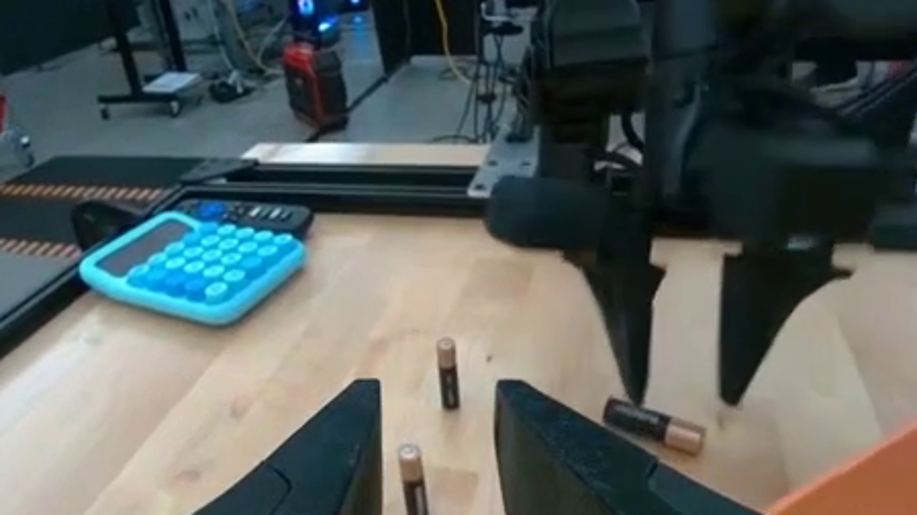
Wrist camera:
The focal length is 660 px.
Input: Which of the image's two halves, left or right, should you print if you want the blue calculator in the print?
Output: left
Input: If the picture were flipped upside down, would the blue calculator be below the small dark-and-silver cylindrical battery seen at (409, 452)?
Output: yes
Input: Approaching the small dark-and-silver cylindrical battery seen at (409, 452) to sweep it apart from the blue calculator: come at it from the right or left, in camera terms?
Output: left
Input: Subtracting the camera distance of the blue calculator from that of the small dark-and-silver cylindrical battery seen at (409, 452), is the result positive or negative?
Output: negative
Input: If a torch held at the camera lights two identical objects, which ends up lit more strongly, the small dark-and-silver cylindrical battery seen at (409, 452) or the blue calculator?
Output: the small dark-and-silver cylindrical battery
